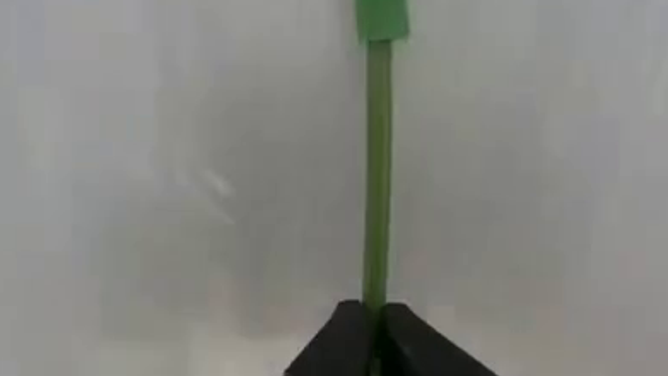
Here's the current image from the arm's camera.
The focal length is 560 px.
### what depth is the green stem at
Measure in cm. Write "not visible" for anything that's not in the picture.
Roughly 12.2 cm

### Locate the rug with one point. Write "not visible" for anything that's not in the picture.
not visible

